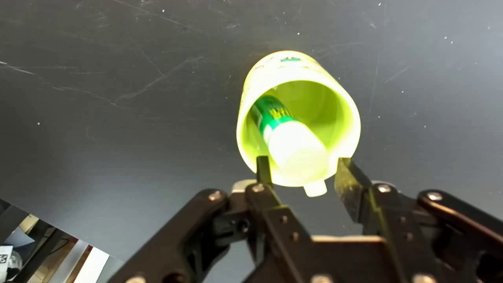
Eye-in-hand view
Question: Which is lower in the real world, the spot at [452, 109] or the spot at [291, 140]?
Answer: the spot at [452, 109]

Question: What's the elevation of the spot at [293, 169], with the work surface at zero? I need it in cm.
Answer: 12.3 cm

